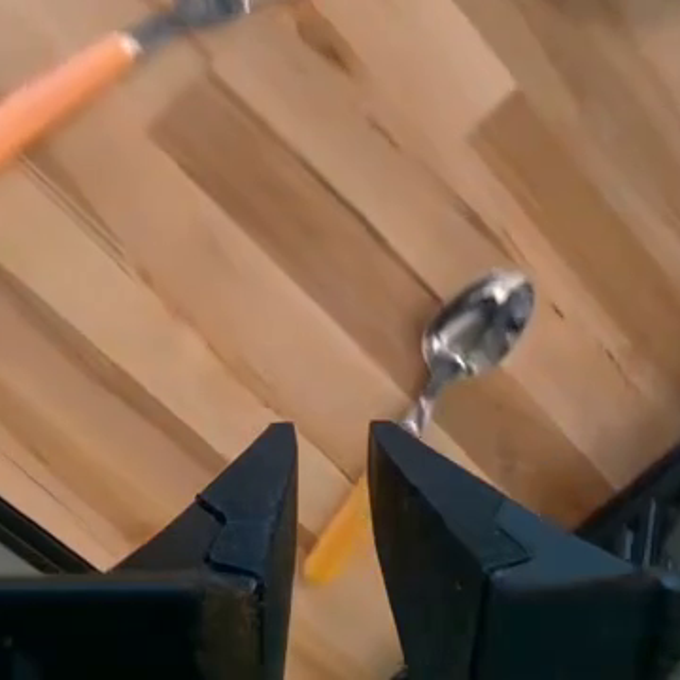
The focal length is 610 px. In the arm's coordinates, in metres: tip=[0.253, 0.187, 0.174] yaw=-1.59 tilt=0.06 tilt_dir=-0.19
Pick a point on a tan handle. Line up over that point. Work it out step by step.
Tan handle: pixel (337, 539)
Going straight down, the gripper lands at: (299, 262)
Offset right in the image ≈ 0.023 m
Offset up in the image ≈ -0.149 m
Image right, in the arm's axes = (cos(yaw), sin(yaw)) = (cos(-1.59), sin(-1.59)) = (-0.019, -1.000)
Image up, in the arm's axes = (-sin(yaw), cos(yaw)) = (1.000, -0.019)
Move = offset right × image right + offset up × image up = 0.023 × (-0.019, -1.000) + (-0.149) × (1.000, -0.019) = (-0.149, -0.020) m
New position = tip + move = (0.253, 0.187) + (-0.149, -0.020) = (0.104, 0.167) m
Length of the move = √((-0.149)² + (-0.020)²) = 0.150 m
Lined up before the move (within 0.02 m)? 0.150 ≥ 0.02, so no
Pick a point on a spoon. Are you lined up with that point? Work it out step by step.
Spoon: pixel (476, 331)
Going straight down, the gripper lands at: (299, 262)
Offset right in the image ≈ 0.086 m
Offset up in the image ≈ -0.032 m
Image right, in the arm's axes = (cos(yaw), sin(yaw)) = (cos(-1.59), sin(-1.59)) = (-0.019, -1.000)
Image up, in the arm's axes = (-sin(yaw), cos(yaw)) = (1.000, -0.019)
Move = offset right × image right + offset up × image up = 0.086 × (-0.019, -1.000) + (-0.032) × (1.000, -0.019) = (-0.034, -0.085) m
New position = tip + move = (0.253, 0.187) + (-0.034, -0.085) = (0.219, 0.102) m
Length of the move = √((-0.034)² + (-0.085)²) = 0.092 m
Lined up (within 0.02 m)? 0.092 ≥ 0.02, so no
